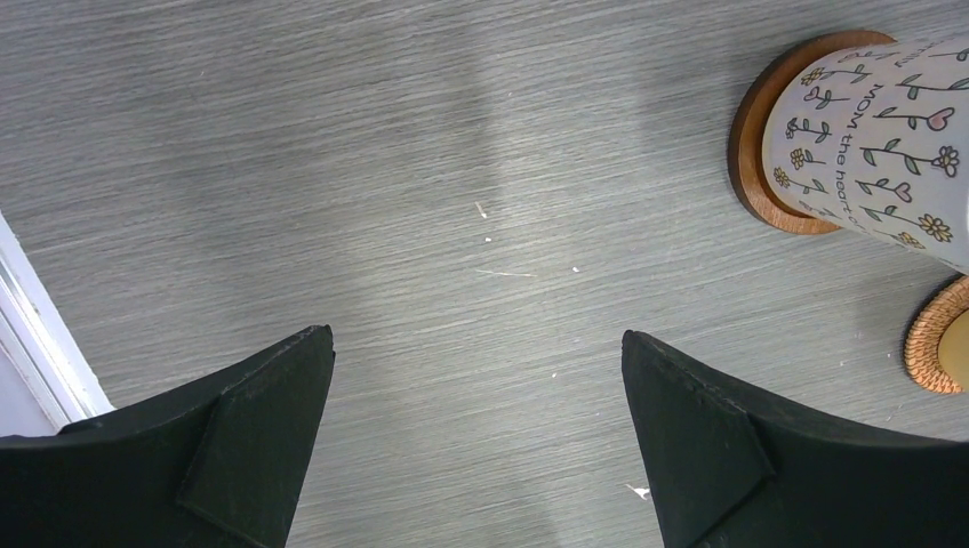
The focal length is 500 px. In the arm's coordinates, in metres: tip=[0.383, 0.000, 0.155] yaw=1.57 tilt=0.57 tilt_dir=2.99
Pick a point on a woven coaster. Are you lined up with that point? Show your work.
Woven coaster: pixel (946, 307)
Where the gripper would land: (455, 233)
Error right in the picture ≈ 0.323 m
Error up in the picture ≈ -0.056 m
Picture right, in the arm's axes = (cos(yaw), sin(yaw)) = (cos(1.57), sin(1.57)) = (0.001, 1.000)
Picture up, in the arm's axes = (-sin(yaw), cos(yaw)) = (-1.000, 0.001)
Move = error right × picture right + error up × picture up = 0.323 × (0.001, 1.000) + (-0.056) × (-1.000, 0.001) = (0.056, 0.323) m
Goal = tip + move = (0.383, 0.000) + (0.056, 0.323) = (0.439, 0.323) m
Length of the move = √(0.056² + 0.323²) = 0.328 m
Lined up (within 0.02 m)? 0.328 ≥ 0.02, so no
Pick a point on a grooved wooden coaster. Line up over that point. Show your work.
Grooved wooden coaster: pixel (745, 147)
Where the gripper would land: (455, 233)
Error right in the picture ≈ 0.158 m
Error up in the picture ≈ 0.047 m
Picture right, in the arm's axes = (cos(yaw), sin(yaw)) = (cos(1.57), sin(1.57)) = (0.001, 1.000)
Picture up, in the arm's axes = (-sin(yaw), cos(yaw)) = (-1.000, 0.001)
Move = error right × picture right + error up × picture up = 0.158 × (0.001, 1.000) + 0.047 × (-1.000, 0.001) = (-0.047, 0.158) m
Goal = tip + move = (0.383, 0.000) + (-0.047, 0.158) = (0.336, 0.158) m
Length of the move = √((-0.047)² + 0.158²) = 0.165 m
Lined up already (within 0.02 m)? 0.165 ≥ 0.02, so no
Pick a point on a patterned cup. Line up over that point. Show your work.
Patterned cup: pixel (866, 142)
Where the gripper would land: (455, 233)
Error right in the picture ≈ 0.164 m
Error up in the picture ≈ 0.054 m
Picture right, in the arm's axes = (cos(yaw), sin(yaw)) = (cos(1.57), sin(1.57)) = (0.001, 1.000)
Picture up, in the arm's axes = (-sin(yaw), cos(yaw)) = (-1.000, 0.001)
Move = error right × picture right + error up × picture up = 0.164 × (0.001, 1.000) + 0.054 × (-1.000, 0.001) = (-0.054, 0.164) m
Goal = tip + move = (0.383, 0.000) + (-0.054, 0.164) = (0.329, 0.164) m
Length of the move = √((-0.054)² + 0.164²) = 0.173 m
Lined up already (within 0.02 m)? 0.173 ≥ 0.02, so no
